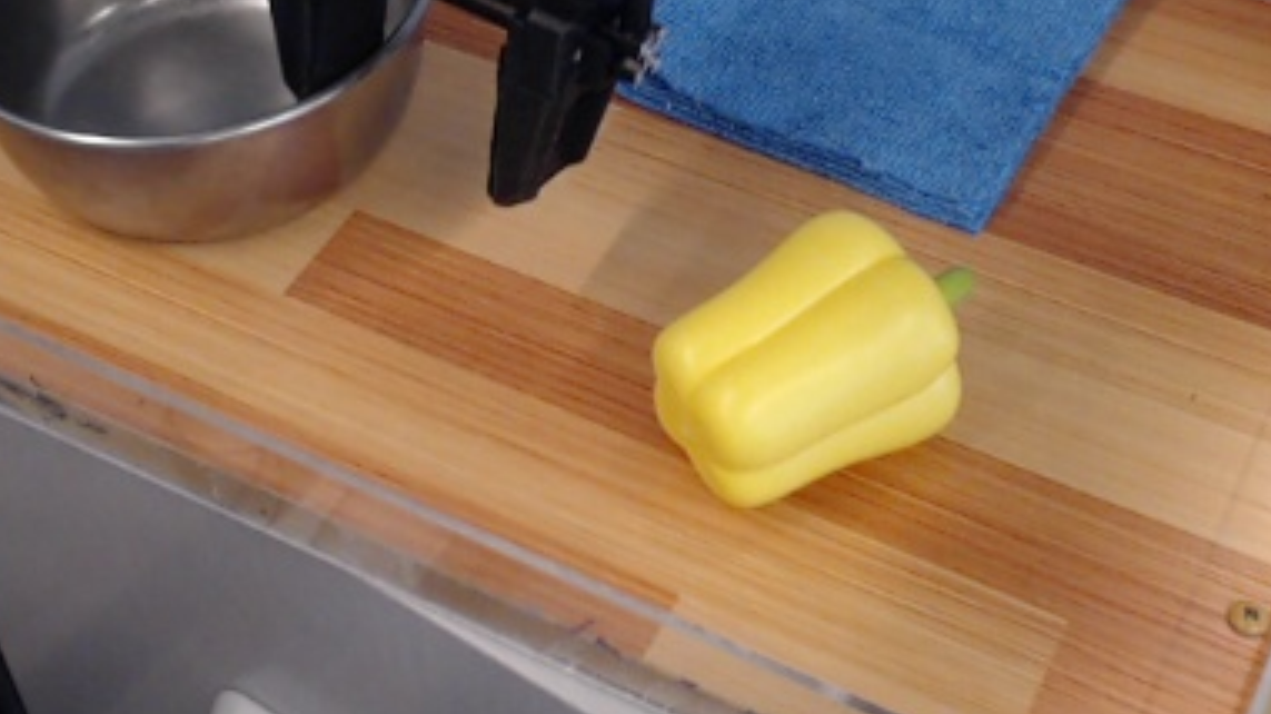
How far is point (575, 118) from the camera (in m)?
0.437
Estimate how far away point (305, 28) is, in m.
0.439
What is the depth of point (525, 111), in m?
0.412
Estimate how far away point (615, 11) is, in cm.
40.4
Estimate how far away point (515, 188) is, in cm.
42.5
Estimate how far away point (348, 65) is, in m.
0.460
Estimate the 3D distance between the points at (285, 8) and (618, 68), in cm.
8.0
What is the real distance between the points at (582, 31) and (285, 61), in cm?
8.0
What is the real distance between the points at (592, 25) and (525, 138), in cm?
2.9
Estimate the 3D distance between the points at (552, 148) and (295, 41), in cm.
6.6
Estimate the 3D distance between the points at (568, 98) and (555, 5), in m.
0.019
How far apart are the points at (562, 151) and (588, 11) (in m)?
0.046
